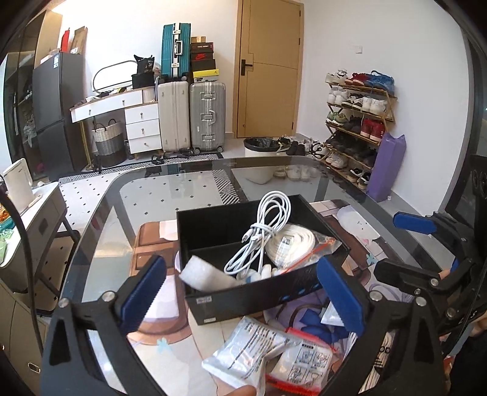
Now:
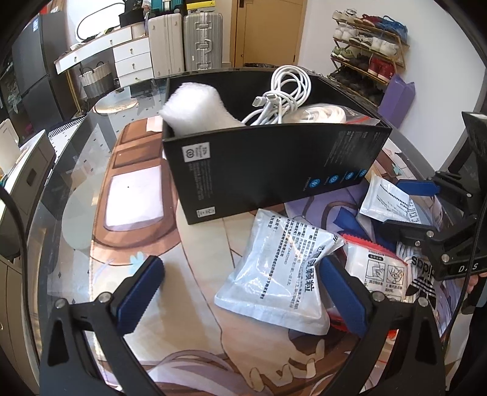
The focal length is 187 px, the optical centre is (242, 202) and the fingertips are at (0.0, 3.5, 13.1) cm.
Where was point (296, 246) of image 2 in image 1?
[260, 343]
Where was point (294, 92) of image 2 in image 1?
[276, 217]
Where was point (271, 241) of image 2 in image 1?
[244, 338]
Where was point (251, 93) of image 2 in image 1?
[242, 224]
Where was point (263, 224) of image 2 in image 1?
[242, 327]
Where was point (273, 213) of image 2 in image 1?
[251, 320]
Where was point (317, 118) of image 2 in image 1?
[293, 242]
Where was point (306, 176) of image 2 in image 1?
[277, 296]
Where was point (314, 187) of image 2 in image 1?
[285, 299]
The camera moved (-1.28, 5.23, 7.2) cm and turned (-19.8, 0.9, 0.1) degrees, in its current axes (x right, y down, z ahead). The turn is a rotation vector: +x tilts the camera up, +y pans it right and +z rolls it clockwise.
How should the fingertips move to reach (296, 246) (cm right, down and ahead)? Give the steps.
Same point in image 1: (260, 343)
Lens distortion: too large to triangulate
Depth by eye ≈ 11.2 cm
Right of the camera ≈ 3.4 cm
Down from the camera ≈ 2.8 cm
Offset = (right, down, depth) − fingertips = (3.4, 2.8, 11.2) − (0.0, 3.5, 13.1) = (3.4, -0.7, -1.9) cm
Is that point where the fingertips would close? maybe
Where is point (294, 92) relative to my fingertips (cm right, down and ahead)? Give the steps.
Same point in image 1: (276, 217)
Lens distortion: too large to triangulate
Depth by eye ≈ 17.1 cm
Right of the camera ≈ 5.6 cm
Down from the camera ≈ -11.9 cm
Offset = (right, down, depth) − fingertips = (5.6, -11.9, 17.1) − (0.0, 3.5, 13.1) = (5.6, -15.4, 4.0) cm
Is that point where the fingertips would close? no
